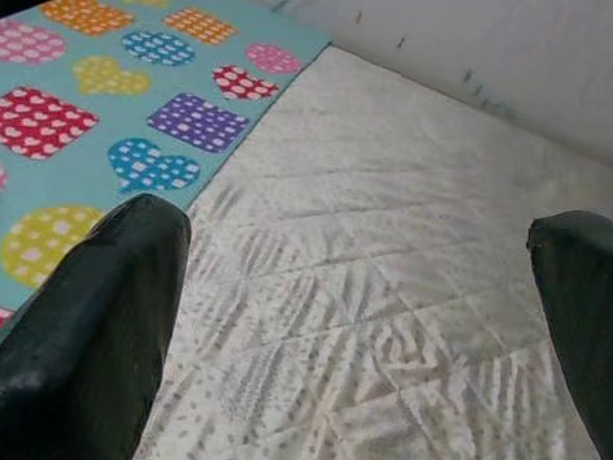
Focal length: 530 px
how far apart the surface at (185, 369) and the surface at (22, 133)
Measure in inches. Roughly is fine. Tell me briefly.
The distance separating the surface at (185, 369) and the surface at (22, 133) is roughly 16 in.
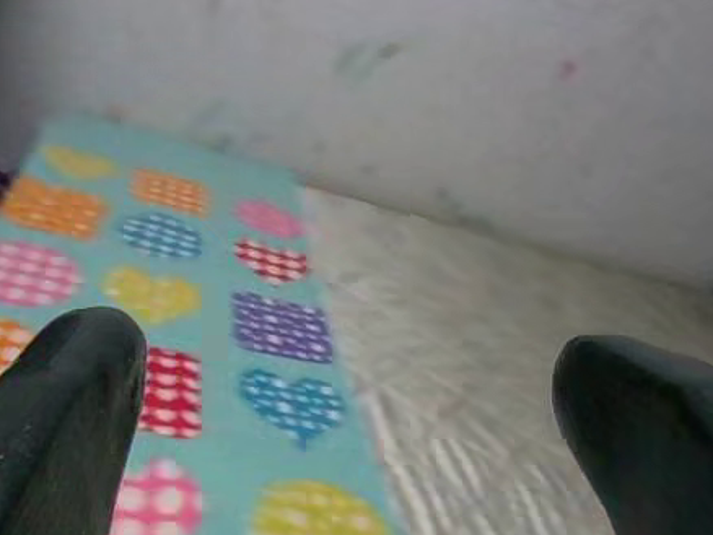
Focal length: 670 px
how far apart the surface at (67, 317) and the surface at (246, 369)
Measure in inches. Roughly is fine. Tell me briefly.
The distance separating the surface at (67, 317) and the surface at (246, 369) is roughly 26 in.
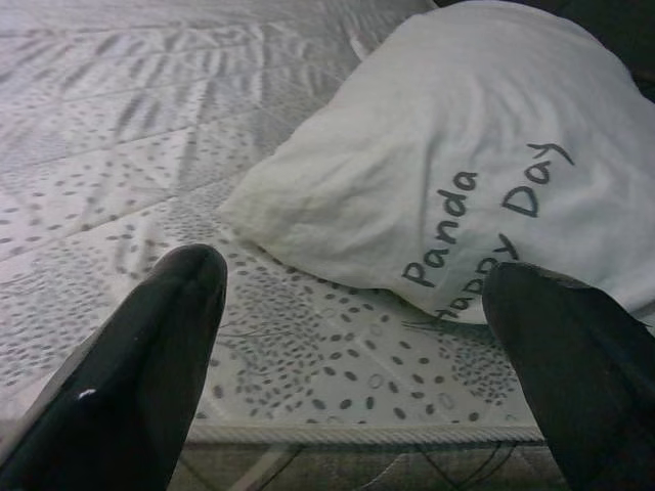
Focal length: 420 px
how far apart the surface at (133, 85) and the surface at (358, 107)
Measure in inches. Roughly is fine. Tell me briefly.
The distance separating the surface at (133, 85) and the surface at (358, 107) is roughly 13 in.
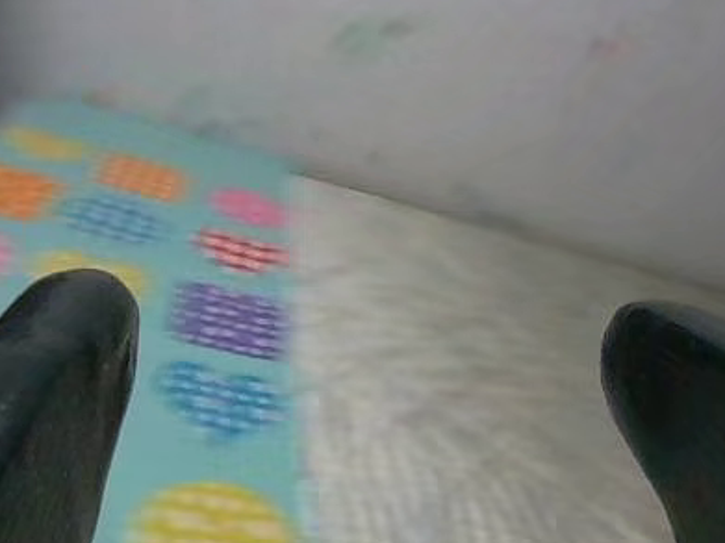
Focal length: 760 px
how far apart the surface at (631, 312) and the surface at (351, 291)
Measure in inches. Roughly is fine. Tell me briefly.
The distance separating the surface at (631, 312) and the surface at (351, 291) is roughly 36 in.
